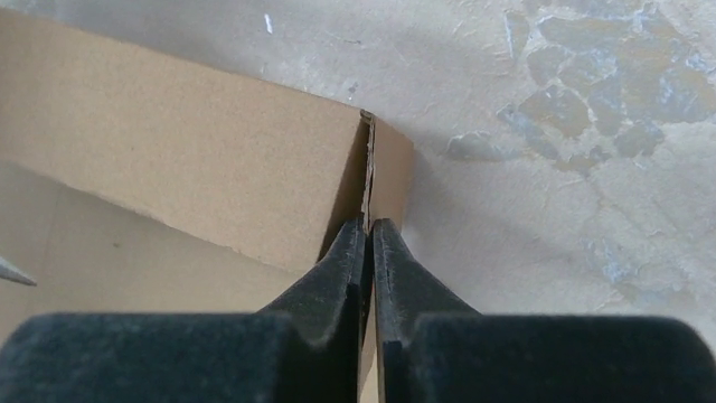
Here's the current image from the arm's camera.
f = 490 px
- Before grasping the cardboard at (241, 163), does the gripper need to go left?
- yes
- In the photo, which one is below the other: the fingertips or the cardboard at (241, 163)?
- the fingertips
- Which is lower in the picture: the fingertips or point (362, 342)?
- point (362, 342)
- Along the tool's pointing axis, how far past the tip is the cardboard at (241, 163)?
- 0.8 cm
